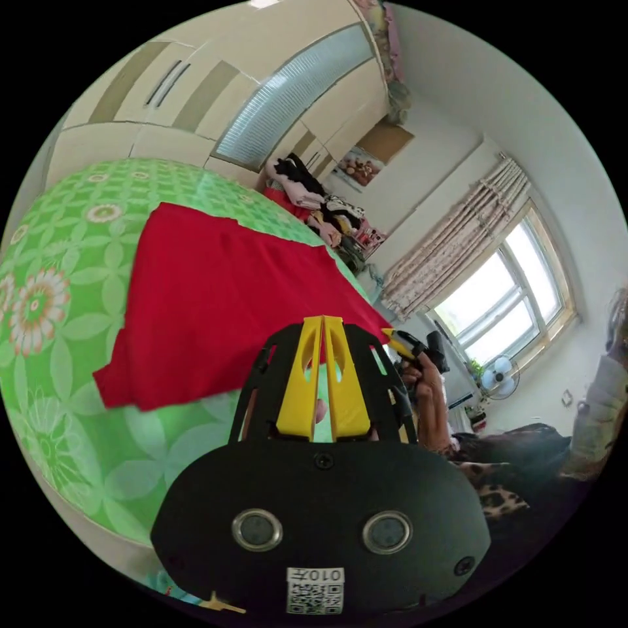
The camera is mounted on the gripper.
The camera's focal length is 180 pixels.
What distance separates pixel column 384, row 284 from the camera, in m? No need to be exact. Just the number.
Answer: 2.4
What's the camera depth reading for pixel column 448, row 273, in m? No need to be exact. Just the number.
Answer: 2.0
What distance separates pixel column 413, row 255 from pixel column 335, row 235, in m? No need to be exact. Just the number.
Answer: 1.1
